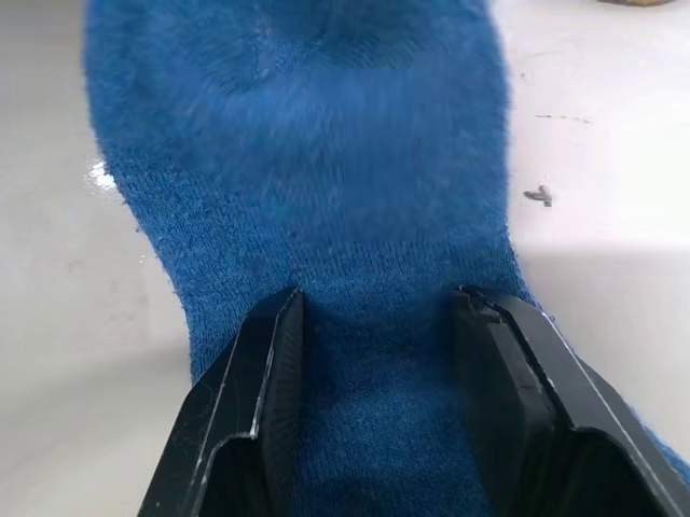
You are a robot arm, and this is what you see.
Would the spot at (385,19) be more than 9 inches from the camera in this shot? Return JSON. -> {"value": false}
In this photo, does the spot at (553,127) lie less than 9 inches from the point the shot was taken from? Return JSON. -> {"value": true}
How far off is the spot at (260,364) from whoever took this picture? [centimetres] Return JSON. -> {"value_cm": 6.7}
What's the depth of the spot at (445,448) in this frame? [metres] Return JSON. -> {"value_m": 0.084}
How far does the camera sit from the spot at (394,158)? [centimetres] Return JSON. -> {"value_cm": 9.7}
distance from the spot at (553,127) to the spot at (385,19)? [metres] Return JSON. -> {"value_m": 0.059}
